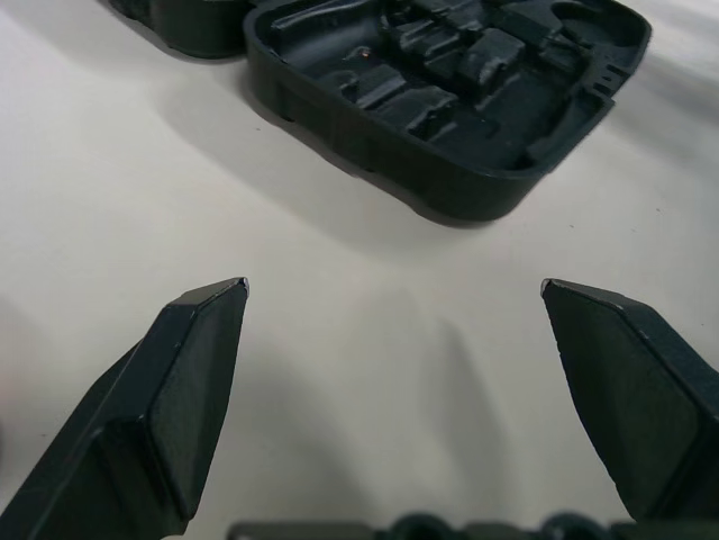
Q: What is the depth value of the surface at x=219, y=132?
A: Around 17.3 centimetres
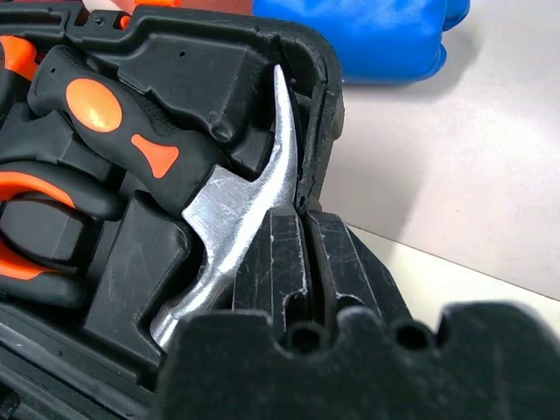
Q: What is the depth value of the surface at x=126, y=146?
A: Around 12.8 centimetres
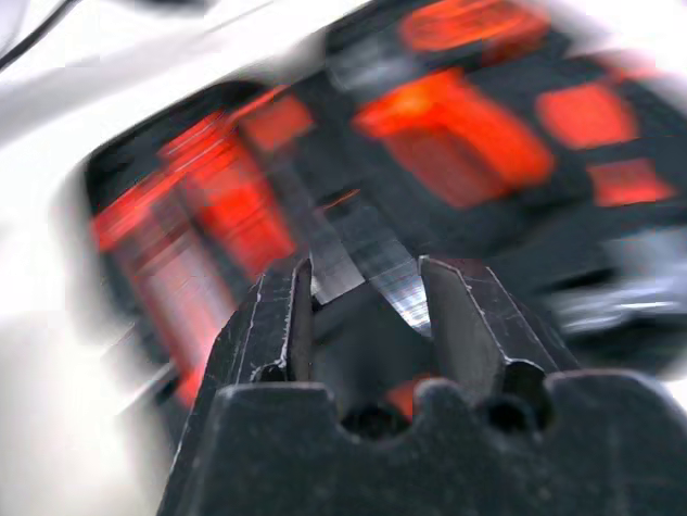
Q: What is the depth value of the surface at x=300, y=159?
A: Around 21.5 centimetres
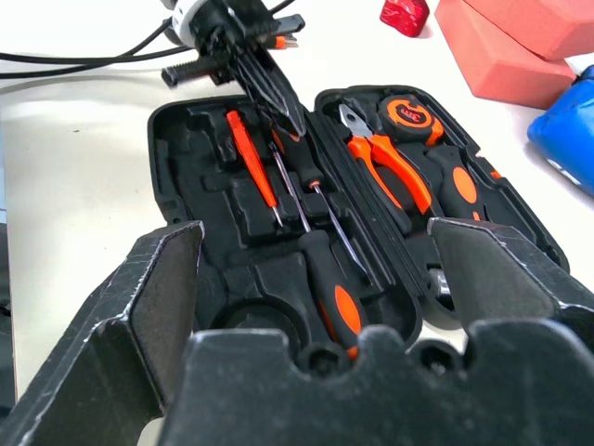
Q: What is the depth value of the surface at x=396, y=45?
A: Around 48.4 centimetres
